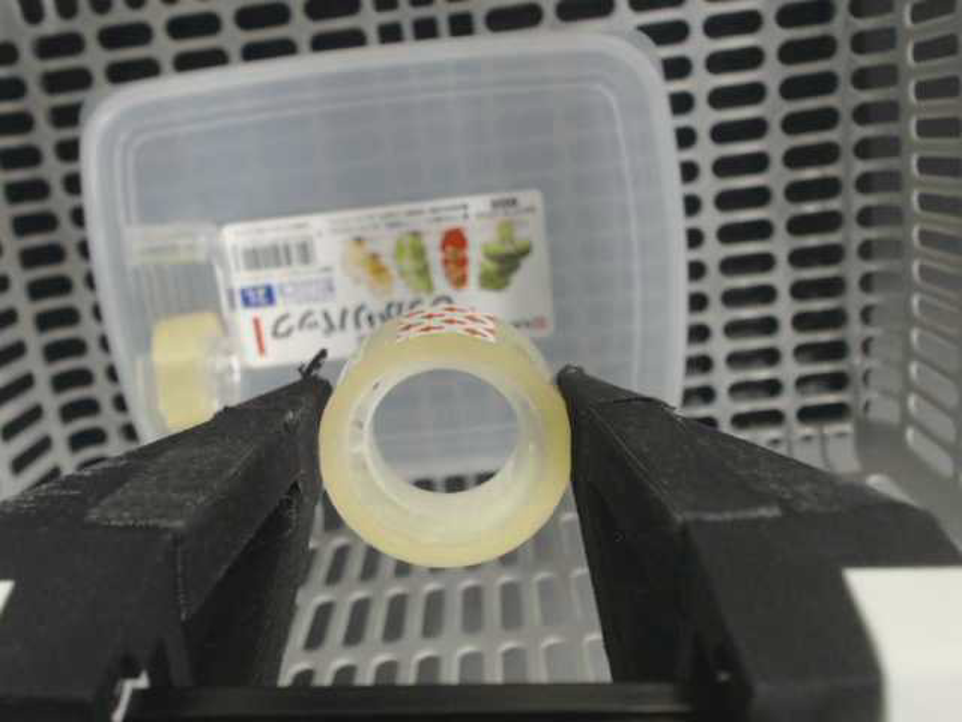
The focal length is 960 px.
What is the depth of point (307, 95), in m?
0.329
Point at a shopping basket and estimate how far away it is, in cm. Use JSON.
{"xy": [812, 226], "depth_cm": 41.2}
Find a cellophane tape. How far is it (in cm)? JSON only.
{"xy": [447, 439], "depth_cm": 35.6}
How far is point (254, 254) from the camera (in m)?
0.341
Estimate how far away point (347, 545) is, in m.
0.413
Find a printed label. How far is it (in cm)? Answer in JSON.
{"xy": [394, 277], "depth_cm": 34.1}
